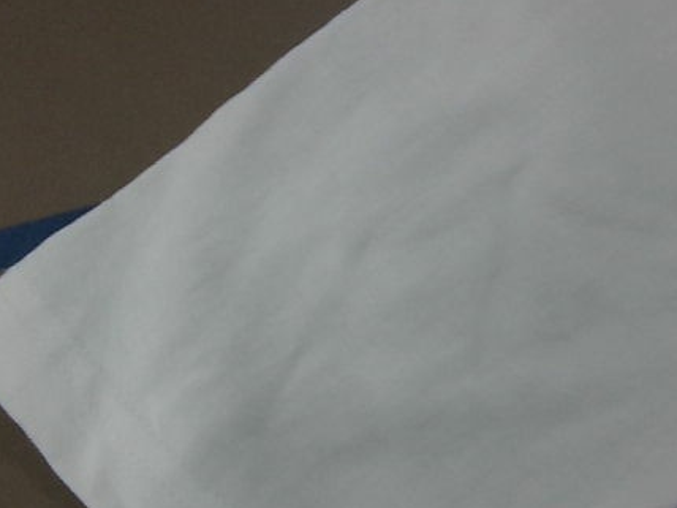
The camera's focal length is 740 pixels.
Of the two, the spot at pixel (193, 22) and the spot at pixel (226, 390), the one nearest the camera is the spot at pixel (226, 390).
The Euclidean distance from the spot at pixel (478, 295) to the spot at pixel (193, 22) measures ten centimetres.
In this image, the depth of the spot at pixel (478, 295) is roughly seventeen centimetres.
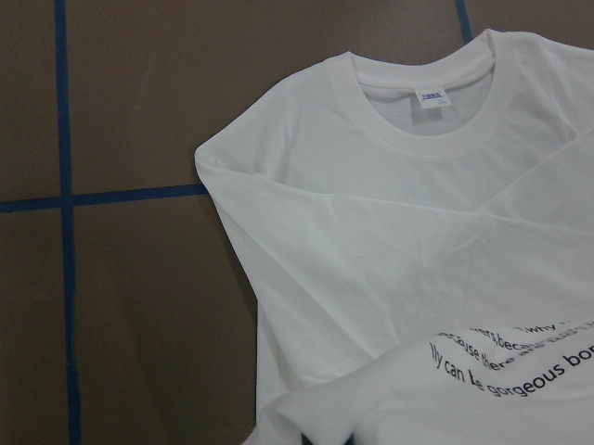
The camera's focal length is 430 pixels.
The Euclidean distance from the spot at pixel (151, 309) to the spot at pixel (195, 192) measures eleven centimetres.
In this image, the depth of the spot at pixel (359, 346) is roughly thirty-eight centimetres.
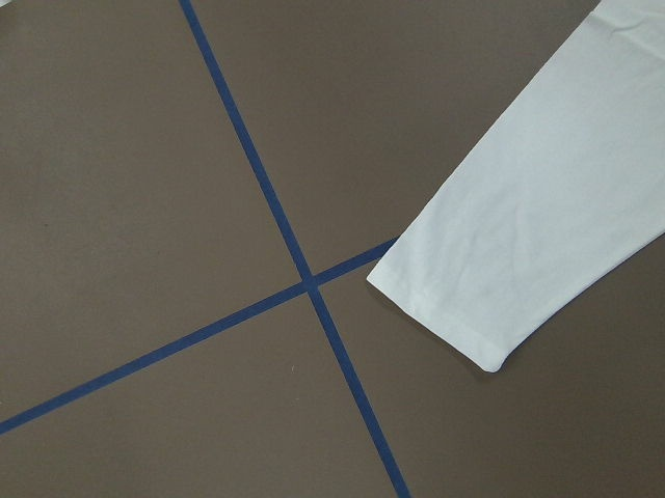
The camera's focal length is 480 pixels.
The Euclidean distance from the spot at pixel (31, 97) to the spot at pixel (458, 74) measures forty-one centimetres.
In this image, the depth of the spot at pixel (163, 439) is roughly forty-two centimetres.
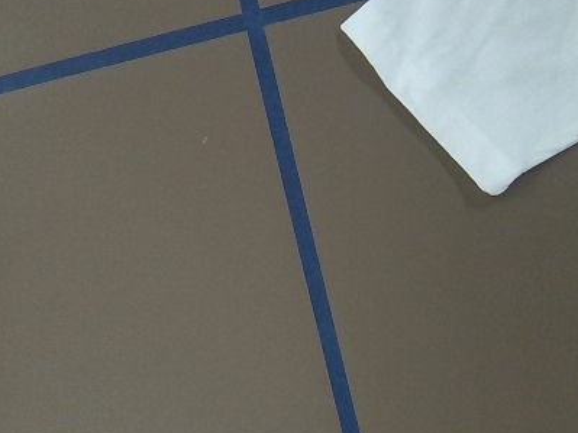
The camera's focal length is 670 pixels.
The Euclidean distance from the spot at pixel (344, 13) to the spot at pixel (352, 320) measures seventeen centimetres.
In this image, the depth of the spot at pixel (352, 320) is roughly thirty-eight centimetres.
